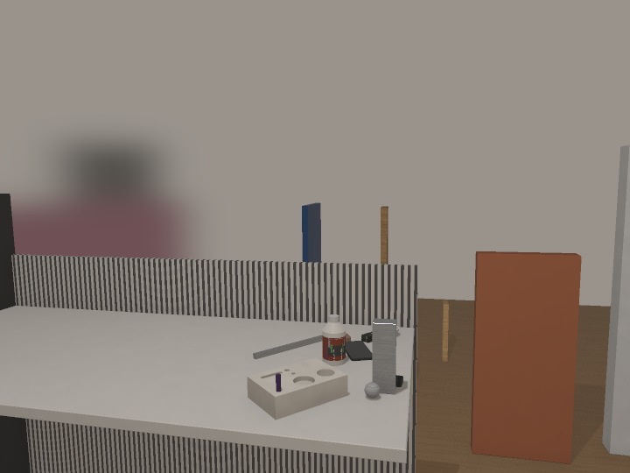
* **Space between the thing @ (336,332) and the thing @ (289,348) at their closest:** 0.13 meters
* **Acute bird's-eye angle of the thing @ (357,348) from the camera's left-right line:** 81 deg
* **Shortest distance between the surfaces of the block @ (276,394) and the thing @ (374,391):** 0.04 meters
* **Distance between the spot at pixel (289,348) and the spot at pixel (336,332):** 0.21 meters
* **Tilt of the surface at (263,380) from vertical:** 88 deg
